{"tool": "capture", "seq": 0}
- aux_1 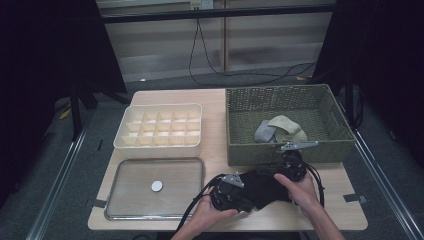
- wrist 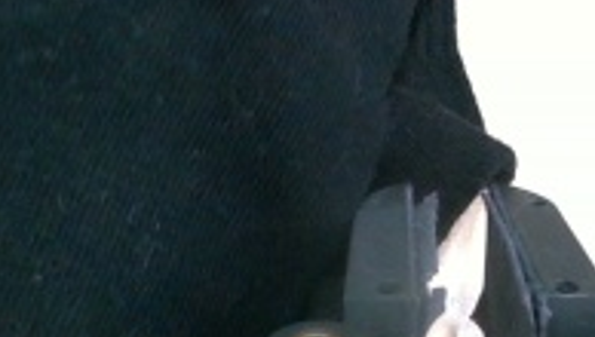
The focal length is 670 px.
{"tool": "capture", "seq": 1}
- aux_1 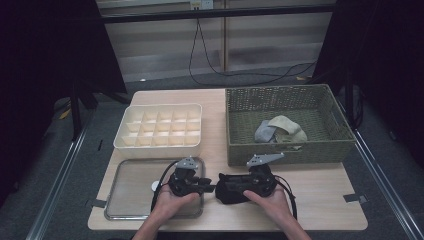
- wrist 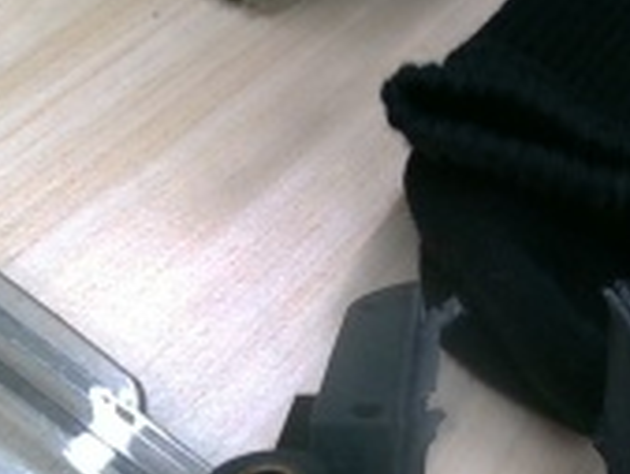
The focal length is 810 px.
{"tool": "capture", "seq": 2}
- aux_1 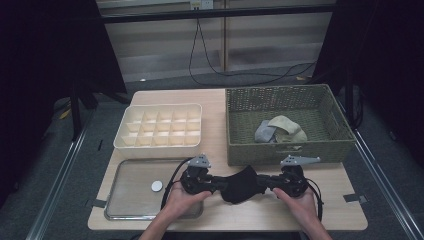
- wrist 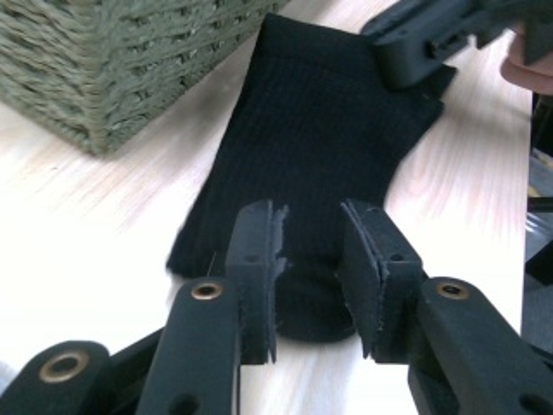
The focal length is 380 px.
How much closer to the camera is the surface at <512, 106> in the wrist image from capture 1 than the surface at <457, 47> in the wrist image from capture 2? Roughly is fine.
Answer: 4 cm
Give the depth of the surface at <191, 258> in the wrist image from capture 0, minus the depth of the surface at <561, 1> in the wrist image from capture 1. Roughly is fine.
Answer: -5 cm
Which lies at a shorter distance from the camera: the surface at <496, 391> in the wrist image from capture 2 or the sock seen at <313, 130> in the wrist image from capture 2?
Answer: The surface at <496, 391> in the wrist image from capture 2
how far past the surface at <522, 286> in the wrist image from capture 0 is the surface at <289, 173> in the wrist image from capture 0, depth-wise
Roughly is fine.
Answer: About 4 cm
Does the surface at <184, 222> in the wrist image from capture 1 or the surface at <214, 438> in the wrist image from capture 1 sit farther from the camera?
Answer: The surface at <184, 222> in the wrist image from capture 1
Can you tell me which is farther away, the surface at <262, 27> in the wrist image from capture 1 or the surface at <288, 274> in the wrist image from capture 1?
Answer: The surface at <262, 27> in the wrist image from capture 1
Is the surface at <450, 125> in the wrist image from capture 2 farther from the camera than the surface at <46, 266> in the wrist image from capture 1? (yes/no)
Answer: Yes
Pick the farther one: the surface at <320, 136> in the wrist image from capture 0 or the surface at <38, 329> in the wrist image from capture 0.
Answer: The surface at <320, 136> in the wrist image from capture 0
